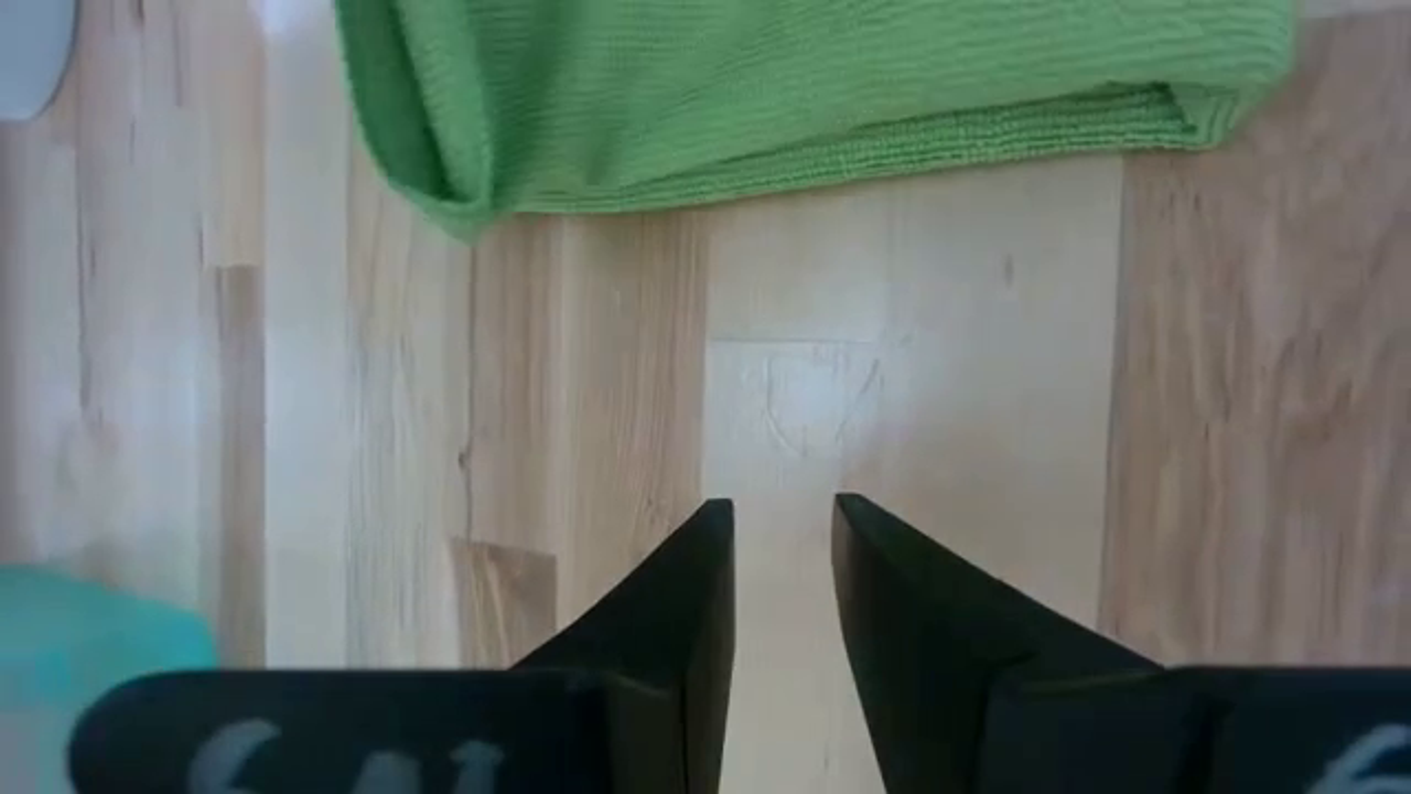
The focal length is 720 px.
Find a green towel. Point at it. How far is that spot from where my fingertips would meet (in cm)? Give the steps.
Where the fingertips would meet: pixel (777, 530), depth: about 11.0 cm
Green towel: pixel (552, 106), depth: about 17.2 cm
Forward = object depth - fingertip depth = 17.2 - 11.0 = 6.2 cm
Right of the fingertips: about -4.9 cm
Down from the fingertips: about -9.1 cm
Straight-line distance = sqrt(forward^2 + right^2 + down^2) = sqrt(6.2^2 + (-4.9)^2 + (-9.1)^2) = 12.1 cm
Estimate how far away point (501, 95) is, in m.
0.169
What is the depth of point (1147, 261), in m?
0.143
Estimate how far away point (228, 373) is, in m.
0.272
